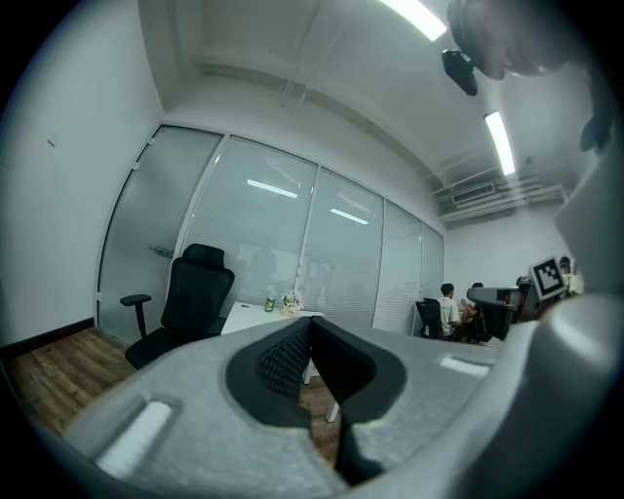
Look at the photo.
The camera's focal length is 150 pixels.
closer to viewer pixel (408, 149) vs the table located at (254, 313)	The table located at (254, 313).
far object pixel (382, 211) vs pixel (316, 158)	Pixel (382, 211).
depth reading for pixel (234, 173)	125 centimeters.
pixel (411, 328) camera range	207 centimeters.
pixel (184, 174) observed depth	105 centimeters.
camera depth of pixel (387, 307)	185 centimeters.
